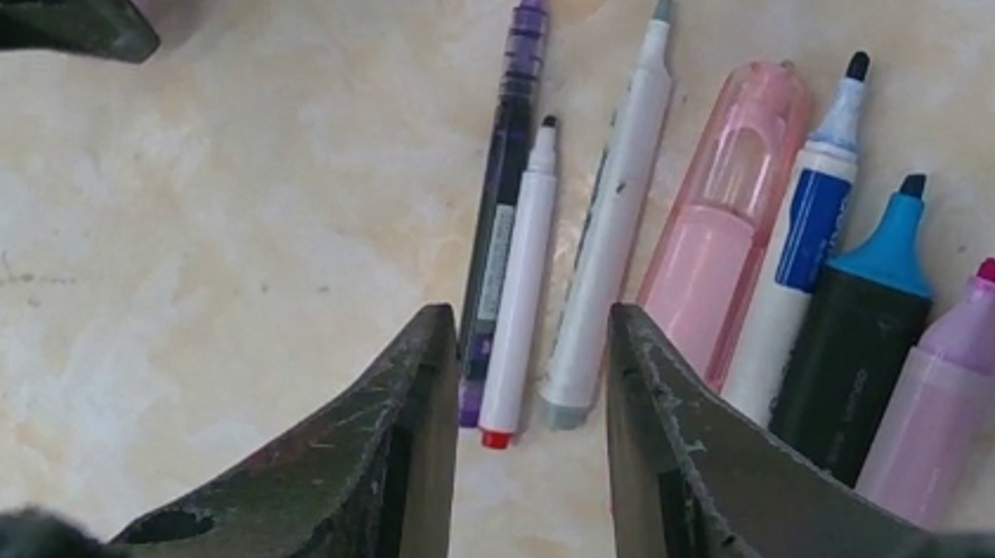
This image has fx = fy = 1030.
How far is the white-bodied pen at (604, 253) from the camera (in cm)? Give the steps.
True size: about 11.2 cm
Endpoints: (558, 429), (672, 0)
Size in pixels = sqrt((672 - 558)^2 + (429 - 0)^2) = 444 px
Depth = focal length * true size / size in pixels = 1030 * 11.2 / 444 = 26.0 cm
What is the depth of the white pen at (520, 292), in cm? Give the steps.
True size: about 8.6 cm
Endpoints: (494, 449), (551, 115)
Size in pixels = sqrt((551 - 494)^2 + (449 - 115)^2) = 339 px
Depth = focal length * true size / size in pixels = 1030 * 8.6 / 339 = 26.1 cm
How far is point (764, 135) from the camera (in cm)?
24.7
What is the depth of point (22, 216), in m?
0.31
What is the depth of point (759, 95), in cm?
24.9
